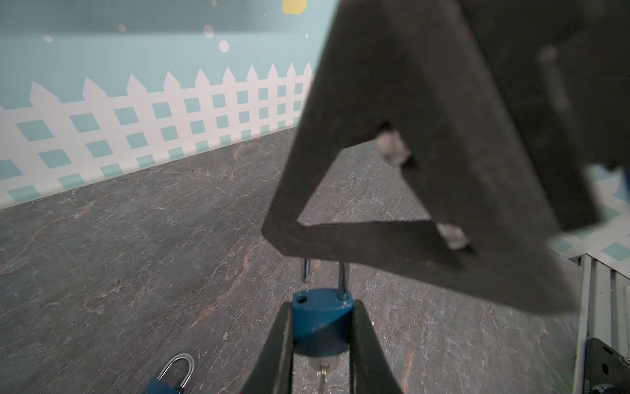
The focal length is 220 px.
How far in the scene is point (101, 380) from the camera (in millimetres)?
231

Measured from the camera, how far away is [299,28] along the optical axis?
569 millimetres

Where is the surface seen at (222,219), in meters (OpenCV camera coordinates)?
(-0.173, 0.049, 0.396)

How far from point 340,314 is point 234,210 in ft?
1.216

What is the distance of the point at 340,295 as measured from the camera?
3.53 inches

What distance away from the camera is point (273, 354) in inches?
2.59

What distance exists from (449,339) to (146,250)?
0.460 metres

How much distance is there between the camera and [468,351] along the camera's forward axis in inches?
11.83

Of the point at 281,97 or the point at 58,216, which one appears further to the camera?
the point at 281,97

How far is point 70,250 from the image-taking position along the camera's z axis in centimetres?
32.0

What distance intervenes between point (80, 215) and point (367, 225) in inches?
19.75

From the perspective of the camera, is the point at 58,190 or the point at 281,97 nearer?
the point at 58,190

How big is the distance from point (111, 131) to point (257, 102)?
1.038 ft

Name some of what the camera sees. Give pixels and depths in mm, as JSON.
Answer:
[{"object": "blue padlock", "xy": [317, 323], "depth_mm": 85}, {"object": "steel shackle", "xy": [343, 279], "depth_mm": 95}, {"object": "key", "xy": [324, 370], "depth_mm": 100}]

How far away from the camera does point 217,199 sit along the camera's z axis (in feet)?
1.400

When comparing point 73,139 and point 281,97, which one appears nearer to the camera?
point 73,139

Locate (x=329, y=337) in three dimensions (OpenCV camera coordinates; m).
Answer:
(0.004, 0.054, 0.086)

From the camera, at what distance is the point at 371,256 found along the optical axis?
0.064 m
